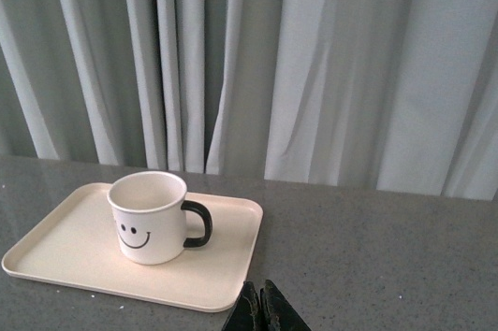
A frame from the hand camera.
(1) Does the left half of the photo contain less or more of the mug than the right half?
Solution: More.
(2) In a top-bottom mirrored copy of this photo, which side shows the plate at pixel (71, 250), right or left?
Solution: Left.
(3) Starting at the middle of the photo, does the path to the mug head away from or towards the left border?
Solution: Towards.
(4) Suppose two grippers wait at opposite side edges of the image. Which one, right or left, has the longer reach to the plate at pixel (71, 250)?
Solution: Right.
